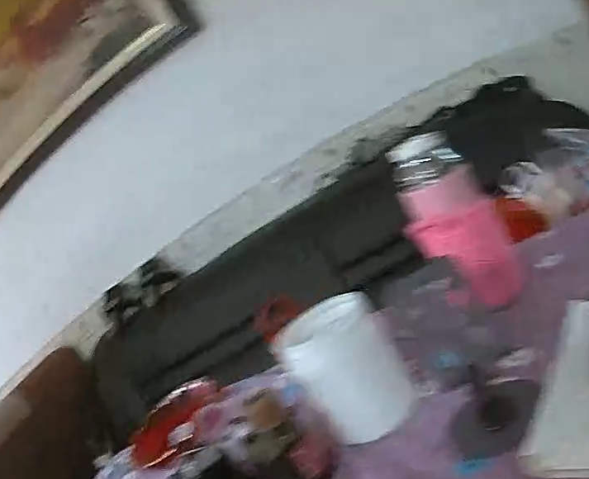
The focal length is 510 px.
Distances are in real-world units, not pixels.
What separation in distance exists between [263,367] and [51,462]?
32.74 inches

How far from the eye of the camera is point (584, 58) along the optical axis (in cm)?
148.3

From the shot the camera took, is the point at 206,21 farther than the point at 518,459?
Yes

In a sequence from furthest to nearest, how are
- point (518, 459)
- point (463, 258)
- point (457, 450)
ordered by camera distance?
point (463, 258) → point (457, 450) → point (518, 459)

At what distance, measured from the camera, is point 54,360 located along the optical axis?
1.832 m

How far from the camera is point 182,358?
161.4cm

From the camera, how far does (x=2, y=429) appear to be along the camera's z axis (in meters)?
1.405

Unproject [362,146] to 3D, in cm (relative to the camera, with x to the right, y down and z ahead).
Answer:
(20.8, -30.4, 161.5)

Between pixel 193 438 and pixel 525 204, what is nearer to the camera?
pixel 193 438

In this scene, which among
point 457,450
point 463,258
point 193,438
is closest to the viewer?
point 457,450

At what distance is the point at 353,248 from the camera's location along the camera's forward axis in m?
1.486

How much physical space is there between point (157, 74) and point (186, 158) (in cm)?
33.0

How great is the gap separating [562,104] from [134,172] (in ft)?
4.717

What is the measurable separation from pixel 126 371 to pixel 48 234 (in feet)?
2.219

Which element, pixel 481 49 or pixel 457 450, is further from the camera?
pixel 481 49

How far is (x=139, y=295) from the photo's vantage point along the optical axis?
179.9cm

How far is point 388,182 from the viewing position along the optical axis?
1491mm

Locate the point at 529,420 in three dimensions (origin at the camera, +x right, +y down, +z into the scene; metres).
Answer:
(0.164, 0.122, 0.309)

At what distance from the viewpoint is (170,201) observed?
1.795 m

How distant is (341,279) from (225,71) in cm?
82.5

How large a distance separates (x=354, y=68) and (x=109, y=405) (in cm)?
141.8

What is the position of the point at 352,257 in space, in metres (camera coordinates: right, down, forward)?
(0.169, 0.052, 1.483)

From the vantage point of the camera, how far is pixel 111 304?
5.810ft
